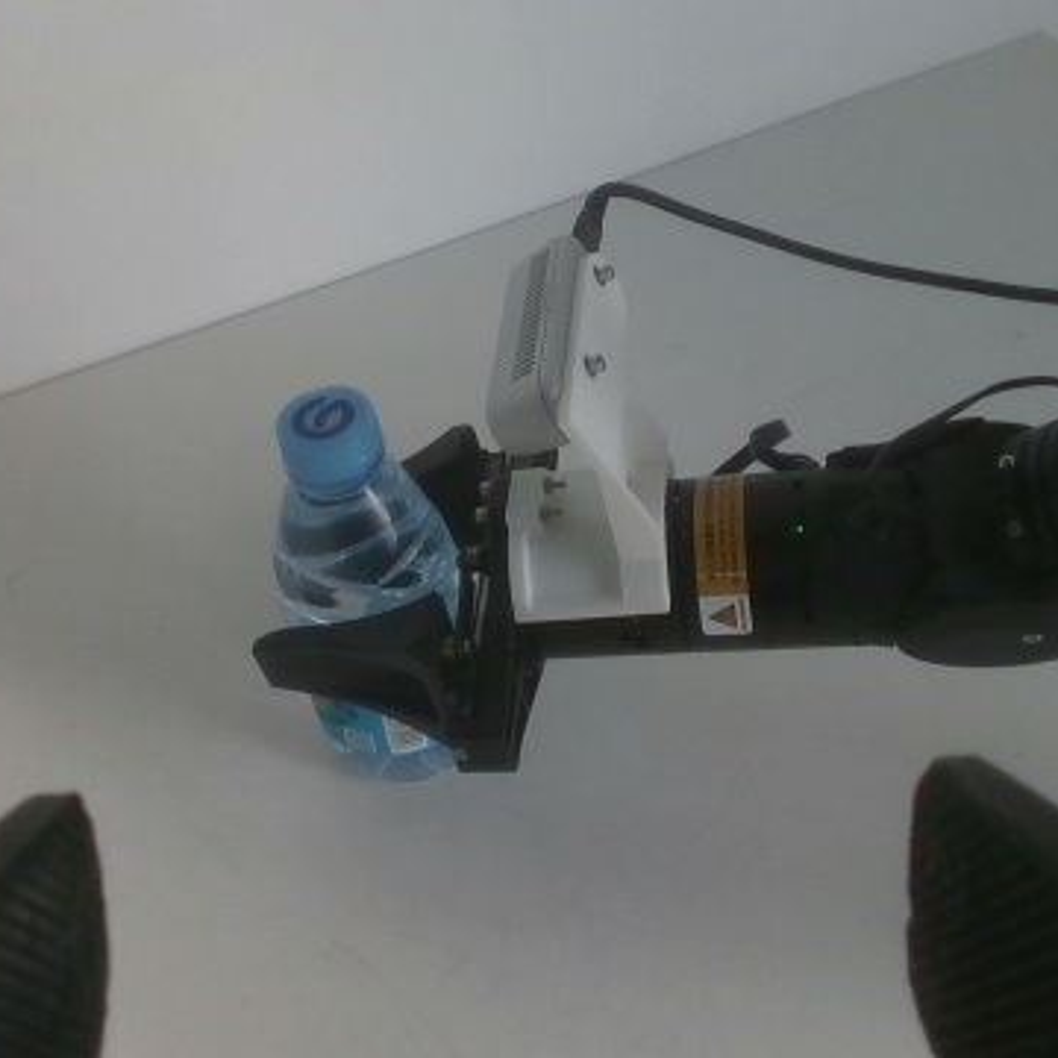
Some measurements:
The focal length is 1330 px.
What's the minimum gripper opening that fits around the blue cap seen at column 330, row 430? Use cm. 2.9
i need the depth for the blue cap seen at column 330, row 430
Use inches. 15.7
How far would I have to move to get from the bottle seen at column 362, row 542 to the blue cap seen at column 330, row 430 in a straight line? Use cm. 3.8
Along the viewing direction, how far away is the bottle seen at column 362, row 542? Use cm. 41.4
